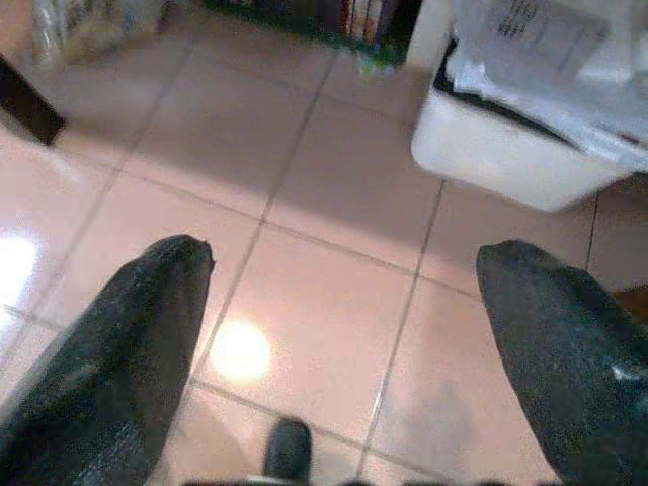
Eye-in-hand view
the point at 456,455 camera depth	642 mm
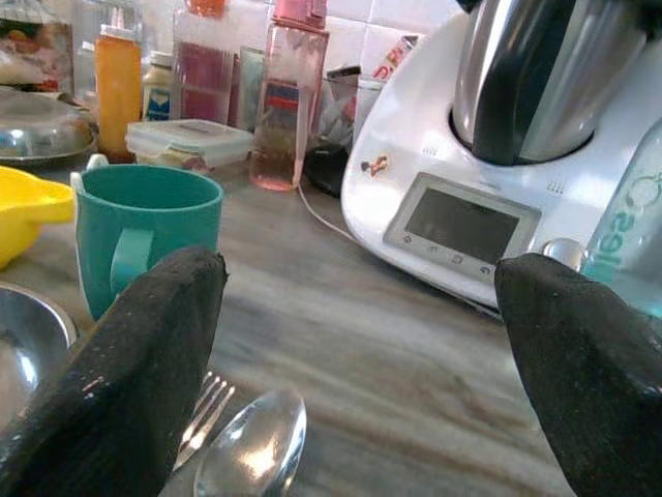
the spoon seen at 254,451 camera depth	178 mm
